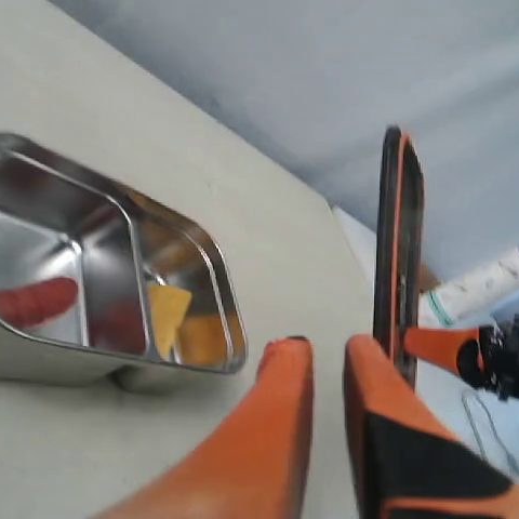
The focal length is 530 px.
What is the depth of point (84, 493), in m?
0.314
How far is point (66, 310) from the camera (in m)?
0.362
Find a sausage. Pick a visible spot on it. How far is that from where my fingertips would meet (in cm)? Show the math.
Where the fingertips would meet: at (329, 377), depth: about 12.0 cm
Sausage: at (29, 305), depth: about 33.1 cm
Forward = object depth - fingertip depth = 33.1 - 12.0 = 21.1 cm
Right of the fingertips: about -18.2 cm
Down from the fingertips: about 1.1 cm
Distance = sqrt(forward^2 + right^2 + down^2) = sqrt(21.1^2 + (-18.2)^2 + 1.1^2) = 27.9 cm
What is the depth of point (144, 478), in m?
0.355
